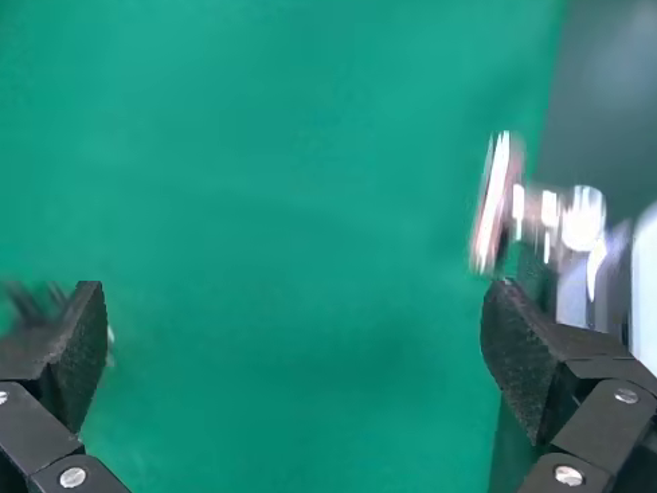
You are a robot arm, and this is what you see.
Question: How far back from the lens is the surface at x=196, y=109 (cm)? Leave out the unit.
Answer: 35.8

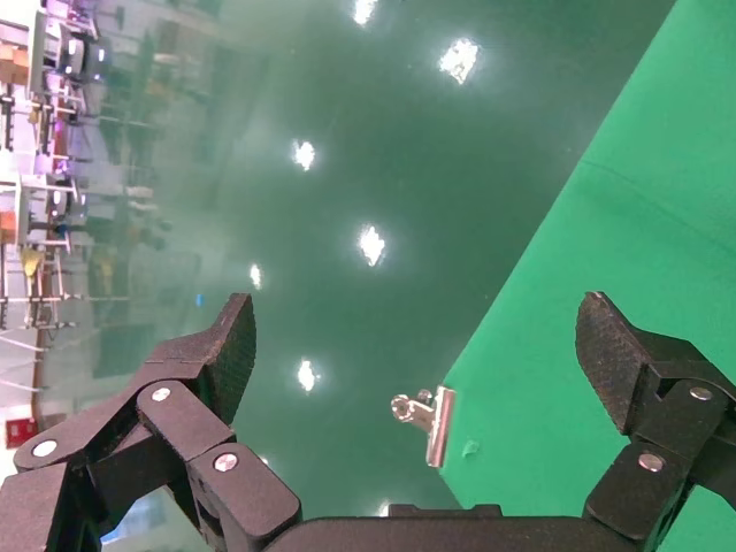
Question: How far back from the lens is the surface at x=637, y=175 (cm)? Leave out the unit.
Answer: 32.0

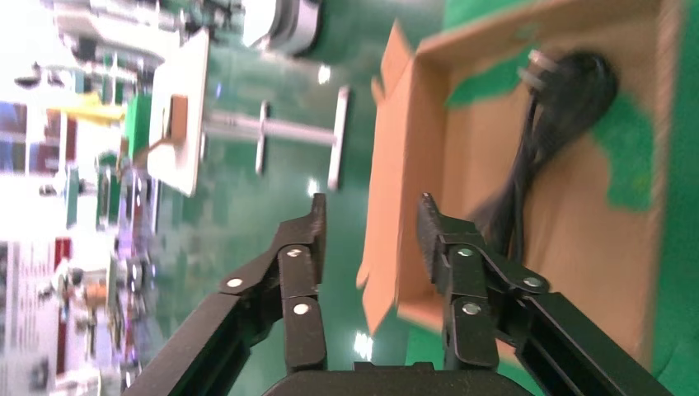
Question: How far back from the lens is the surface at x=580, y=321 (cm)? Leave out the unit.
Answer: 9.3

